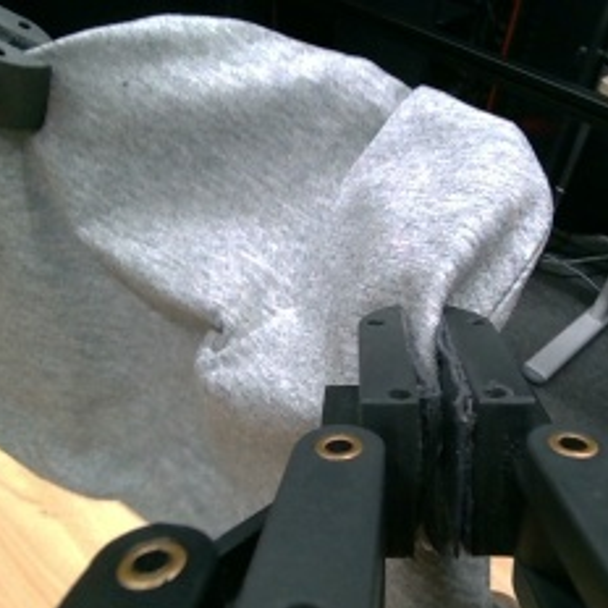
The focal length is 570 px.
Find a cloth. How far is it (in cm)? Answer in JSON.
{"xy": [247, 195], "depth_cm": 17.5}
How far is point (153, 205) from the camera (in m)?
0.175
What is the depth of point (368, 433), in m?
0.069
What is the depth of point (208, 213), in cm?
17.5
